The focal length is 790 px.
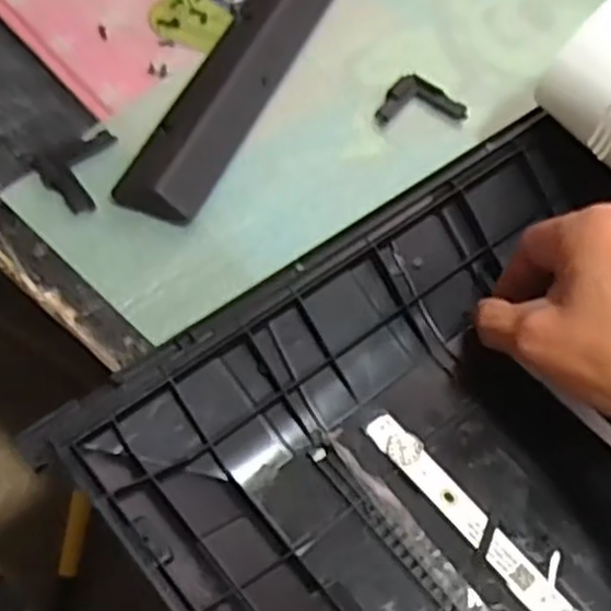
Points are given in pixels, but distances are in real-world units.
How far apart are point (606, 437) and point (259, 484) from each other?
6.58 inches

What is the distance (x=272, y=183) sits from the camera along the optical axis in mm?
445

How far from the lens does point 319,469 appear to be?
0.360 meters

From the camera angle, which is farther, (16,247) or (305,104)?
(305,104)

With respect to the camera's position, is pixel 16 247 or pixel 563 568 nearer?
pixel 563 568

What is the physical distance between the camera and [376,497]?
0.354m

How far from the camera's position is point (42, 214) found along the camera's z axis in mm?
427

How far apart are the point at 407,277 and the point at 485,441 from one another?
9.1 cm

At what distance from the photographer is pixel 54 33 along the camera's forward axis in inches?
19.07

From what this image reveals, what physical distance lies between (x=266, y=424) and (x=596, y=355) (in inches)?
5.78

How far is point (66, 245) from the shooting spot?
41.9 cm

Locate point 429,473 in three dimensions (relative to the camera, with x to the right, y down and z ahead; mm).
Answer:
(57, 78, 360)

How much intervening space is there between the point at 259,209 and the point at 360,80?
0.377 ft

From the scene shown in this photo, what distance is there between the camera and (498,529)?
34.7cm

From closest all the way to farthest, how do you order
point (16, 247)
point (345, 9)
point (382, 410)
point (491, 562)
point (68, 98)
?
point (491, 562)
point (382, 410)
point (16, 247)
point (68, 98)
point (345, 9)

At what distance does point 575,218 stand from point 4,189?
295 mm

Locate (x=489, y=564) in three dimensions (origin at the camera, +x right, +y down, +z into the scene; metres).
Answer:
(0.080, 0.113, 0.339)

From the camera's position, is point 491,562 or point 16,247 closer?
point 491,562

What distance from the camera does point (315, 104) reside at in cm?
47.5

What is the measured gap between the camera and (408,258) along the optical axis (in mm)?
403

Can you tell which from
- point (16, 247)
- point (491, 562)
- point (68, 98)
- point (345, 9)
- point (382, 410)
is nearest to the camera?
point (491, 562)

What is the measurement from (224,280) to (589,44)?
22.0cm

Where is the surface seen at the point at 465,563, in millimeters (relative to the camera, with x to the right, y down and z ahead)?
(70, 113, 340)
